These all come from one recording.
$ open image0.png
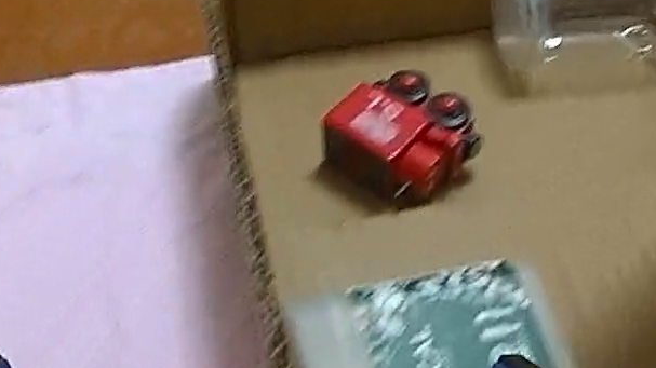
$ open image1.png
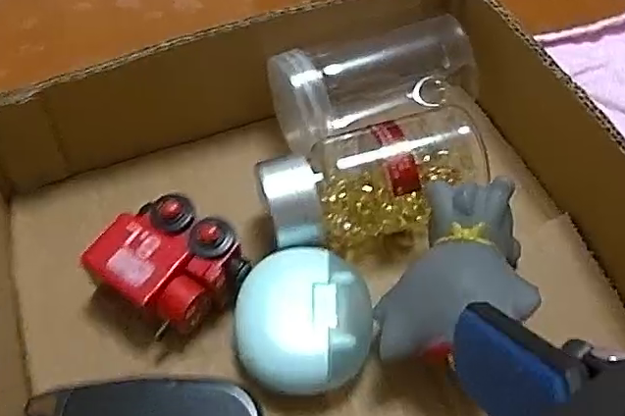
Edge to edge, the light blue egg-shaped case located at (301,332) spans 5.1 centimetres.
